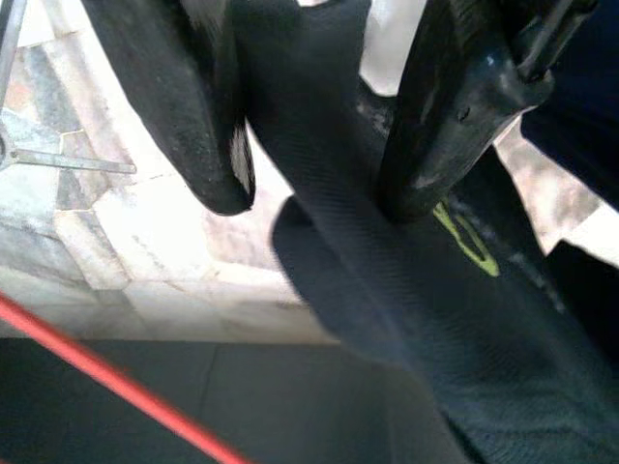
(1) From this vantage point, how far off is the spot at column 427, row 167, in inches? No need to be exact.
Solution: 3 in.
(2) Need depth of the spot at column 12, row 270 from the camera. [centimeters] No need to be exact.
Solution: 104 cm.
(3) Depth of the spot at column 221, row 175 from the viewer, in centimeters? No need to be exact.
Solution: 7 cm.
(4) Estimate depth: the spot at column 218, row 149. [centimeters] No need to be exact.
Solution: 7 cm.
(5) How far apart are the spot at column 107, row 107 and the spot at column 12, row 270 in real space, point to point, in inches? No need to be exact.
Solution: 24 in.
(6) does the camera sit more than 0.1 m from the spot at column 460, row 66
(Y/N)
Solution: N.
